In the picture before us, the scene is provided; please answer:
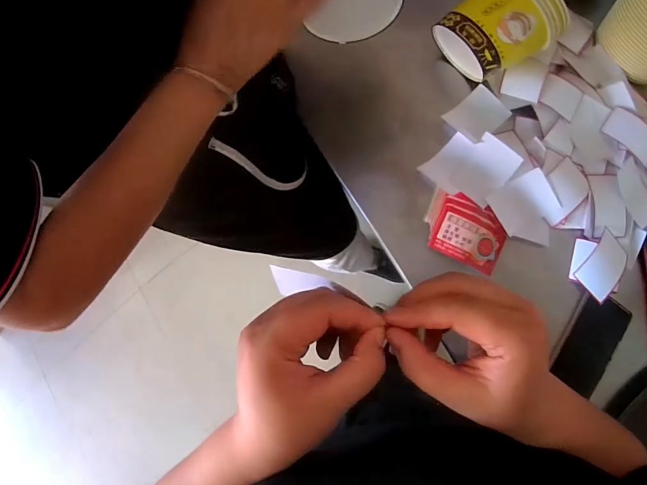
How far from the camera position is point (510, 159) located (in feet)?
1.358

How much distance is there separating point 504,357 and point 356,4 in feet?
0.946

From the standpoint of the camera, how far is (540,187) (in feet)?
1.335

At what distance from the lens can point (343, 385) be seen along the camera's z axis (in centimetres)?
19.7

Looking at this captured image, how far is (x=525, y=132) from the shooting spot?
0.435m

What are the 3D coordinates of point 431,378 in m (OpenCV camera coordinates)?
(0.059, 0.074, 0.202)

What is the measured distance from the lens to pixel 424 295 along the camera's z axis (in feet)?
0.703

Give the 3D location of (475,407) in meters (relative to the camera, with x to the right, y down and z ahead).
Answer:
(0.085, 0.090, 0.196)

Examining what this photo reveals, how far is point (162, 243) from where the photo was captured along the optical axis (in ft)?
5.288

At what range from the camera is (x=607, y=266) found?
39.4 centimetres

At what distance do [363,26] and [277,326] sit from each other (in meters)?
0.265

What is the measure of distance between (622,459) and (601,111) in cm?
43.8

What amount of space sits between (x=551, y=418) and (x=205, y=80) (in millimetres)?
328

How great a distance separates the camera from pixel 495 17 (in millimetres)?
364

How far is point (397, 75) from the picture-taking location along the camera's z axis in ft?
1.668

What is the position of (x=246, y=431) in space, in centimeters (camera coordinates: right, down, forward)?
(-4.5, 10.7, 20.6)

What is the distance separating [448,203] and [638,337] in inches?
12.20
